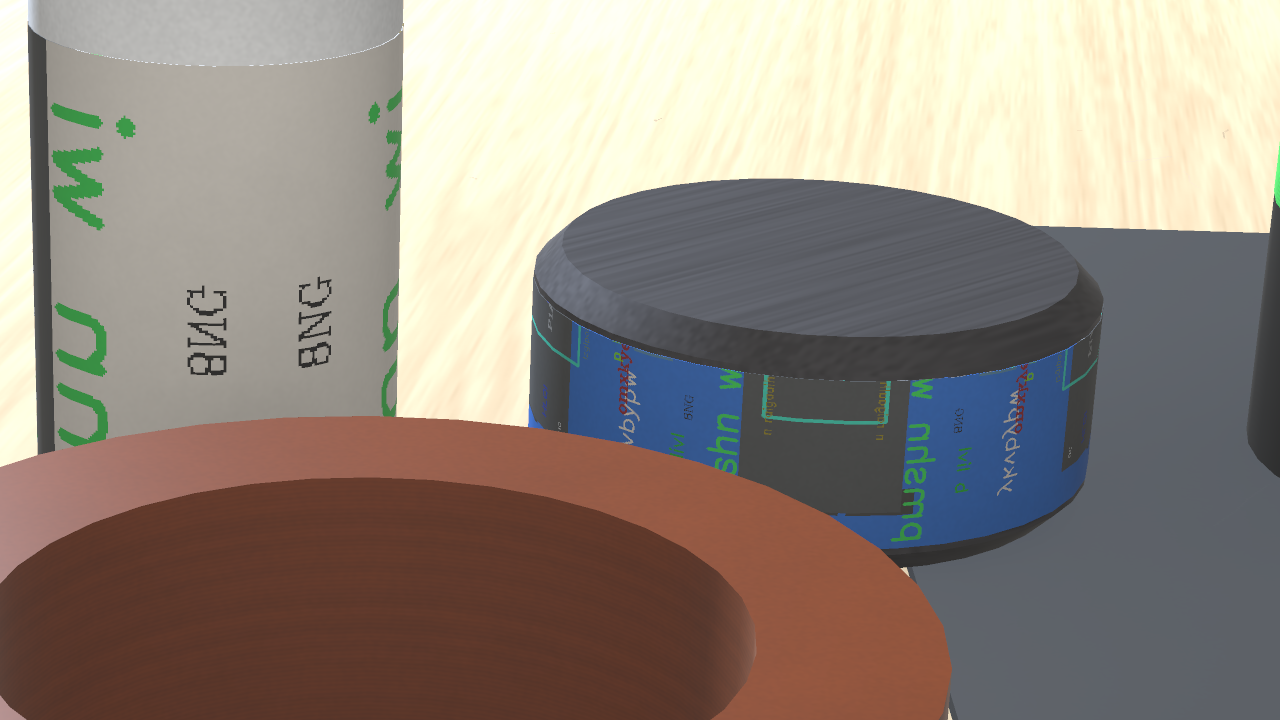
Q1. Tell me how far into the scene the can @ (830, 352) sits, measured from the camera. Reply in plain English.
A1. The camera is 42.1 cm from the can @ (830, 352).

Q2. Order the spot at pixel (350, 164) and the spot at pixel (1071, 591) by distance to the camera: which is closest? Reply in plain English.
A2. the spot at pixel (350, 164)

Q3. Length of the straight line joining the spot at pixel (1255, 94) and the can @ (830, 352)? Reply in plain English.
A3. Close to 31.8 cm.

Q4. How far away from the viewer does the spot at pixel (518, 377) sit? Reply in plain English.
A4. About 50.9 cm.

